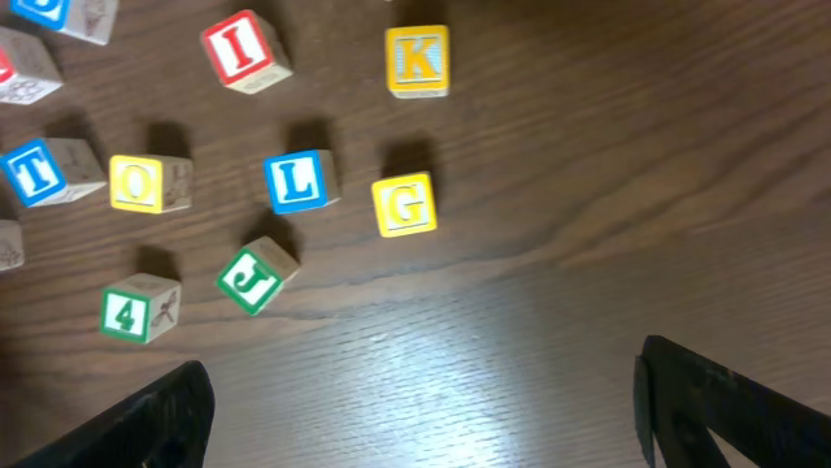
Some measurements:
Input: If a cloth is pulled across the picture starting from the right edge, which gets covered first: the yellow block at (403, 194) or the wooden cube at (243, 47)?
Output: the yellow block
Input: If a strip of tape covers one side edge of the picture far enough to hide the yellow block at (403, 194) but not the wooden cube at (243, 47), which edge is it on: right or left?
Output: right
